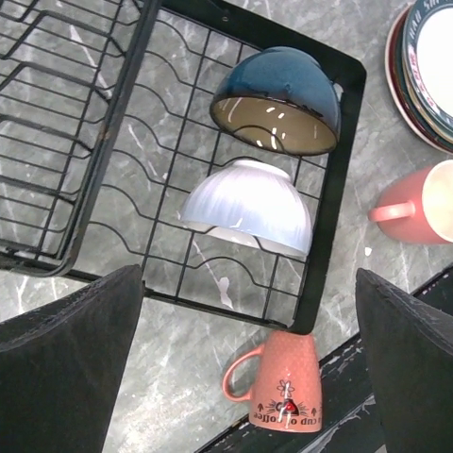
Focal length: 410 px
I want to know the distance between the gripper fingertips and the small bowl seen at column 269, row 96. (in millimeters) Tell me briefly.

About 210 mm straight-line.

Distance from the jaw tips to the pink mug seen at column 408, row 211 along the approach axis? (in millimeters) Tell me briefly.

Still 183 mm.

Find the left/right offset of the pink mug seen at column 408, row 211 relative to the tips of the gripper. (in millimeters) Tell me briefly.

144 mm to the right, more or less.

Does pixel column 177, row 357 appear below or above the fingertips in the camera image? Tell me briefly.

In the camera image, pixel column 177, row 357 is below the fingertips.

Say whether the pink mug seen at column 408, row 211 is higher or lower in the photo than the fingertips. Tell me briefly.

In the photo, the pink mug seen at column 408, row 211 appears higher than the fingertips.

